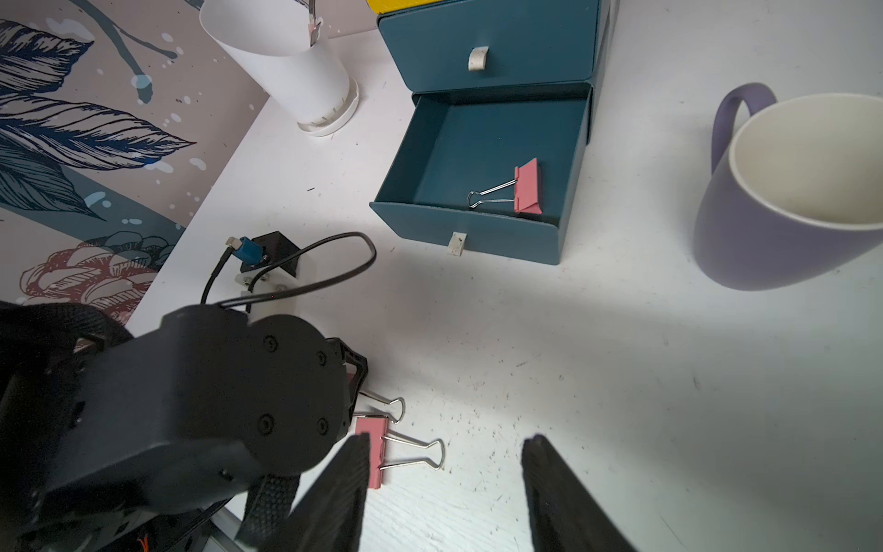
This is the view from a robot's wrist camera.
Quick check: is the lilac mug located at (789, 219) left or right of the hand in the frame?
right
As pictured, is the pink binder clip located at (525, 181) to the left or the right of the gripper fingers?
right
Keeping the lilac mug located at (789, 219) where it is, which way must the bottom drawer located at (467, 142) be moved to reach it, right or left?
right
